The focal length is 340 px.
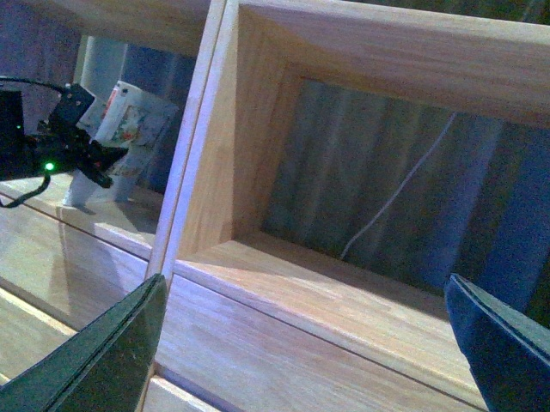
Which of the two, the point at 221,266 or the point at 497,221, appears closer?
the point at 221,266

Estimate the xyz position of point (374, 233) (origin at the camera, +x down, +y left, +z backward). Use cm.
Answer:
(5.2, -21.7, -74.9)

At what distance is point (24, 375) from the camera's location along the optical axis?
0.06 metres

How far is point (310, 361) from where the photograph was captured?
15.55 inches

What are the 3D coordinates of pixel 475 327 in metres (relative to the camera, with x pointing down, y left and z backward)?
(0.030, -0.051, -0.086)

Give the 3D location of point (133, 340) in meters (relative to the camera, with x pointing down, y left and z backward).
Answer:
(0.031, 0.033, -0.080)

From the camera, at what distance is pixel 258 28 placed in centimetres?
44.9

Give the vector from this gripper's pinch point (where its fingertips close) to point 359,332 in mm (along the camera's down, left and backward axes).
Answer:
(119, -90, -293)

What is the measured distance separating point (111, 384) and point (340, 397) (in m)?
0.38

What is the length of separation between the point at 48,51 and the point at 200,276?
0.71 m

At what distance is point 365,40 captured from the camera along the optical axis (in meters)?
0.38

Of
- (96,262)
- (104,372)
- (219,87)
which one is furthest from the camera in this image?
(96,262)

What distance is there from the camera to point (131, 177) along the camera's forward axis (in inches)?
23.85

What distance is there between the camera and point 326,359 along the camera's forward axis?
1.277 ft

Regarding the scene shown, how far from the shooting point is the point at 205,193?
0.46m

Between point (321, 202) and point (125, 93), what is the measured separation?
0.46 meters

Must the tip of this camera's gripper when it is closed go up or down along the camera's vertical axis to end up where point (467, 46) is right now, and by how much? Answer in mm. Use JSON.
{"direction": "up", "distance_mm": 179}

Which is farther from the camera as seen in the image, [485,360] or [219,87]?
[219,87]

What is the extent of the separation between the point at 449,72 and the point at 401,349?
1.070 ft

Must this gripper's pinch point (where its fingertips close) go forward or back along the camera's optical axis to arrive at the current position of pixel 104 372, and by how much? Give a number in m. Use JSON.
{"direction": "back", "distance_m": 0.030}

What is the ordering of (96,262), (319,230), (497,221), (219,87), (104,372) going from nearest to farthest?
(104,372) < (219,87) < (96,262) < (497,221) < (319,230)

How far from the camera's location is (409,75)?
45.4 centimetres

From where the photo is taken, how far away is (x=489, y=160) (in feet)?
2.17

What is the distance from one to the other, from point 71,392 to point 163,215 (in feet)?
1.31

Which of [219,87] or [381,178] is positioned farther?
[381,178]

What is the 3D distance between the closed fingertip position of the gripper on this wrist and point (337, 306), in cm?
37.2

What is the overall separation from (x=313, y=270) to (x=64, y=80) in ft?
2.51
